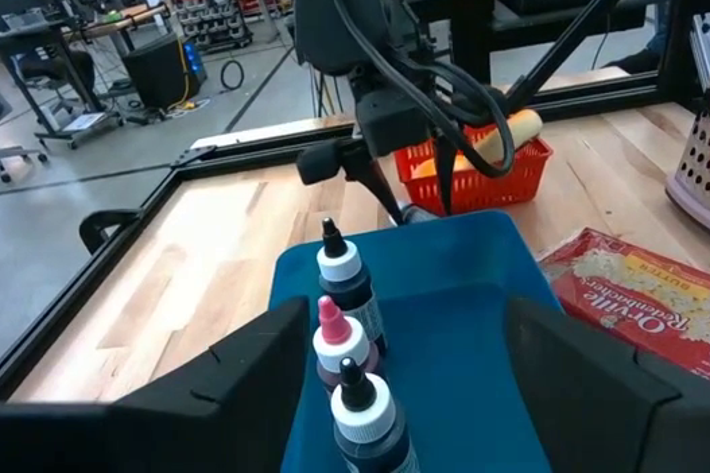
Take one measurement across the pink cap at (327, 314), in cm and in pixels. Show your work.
Real size ~ 2.6 cm
Edges: (319, 298), (341, 343)
Apparent size = sqrt((341 - 319)**2 + (343 - 298)**2) = 50 px
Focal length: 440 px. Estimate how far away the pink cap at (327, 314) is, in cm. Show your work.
Distance = focal length * real size / apparent size = 440 * 2.6 / 50 = 22.9 cm
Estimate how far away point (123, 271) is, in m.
0.50
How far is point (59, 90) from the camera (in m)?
3.96
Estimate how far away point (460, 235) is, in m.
0.35
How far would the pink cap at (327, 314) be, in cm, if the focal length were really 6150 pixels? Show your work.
Distance = focal length * real size / apparent size = 6150 * 2.6 / 50 = 319.8 cm
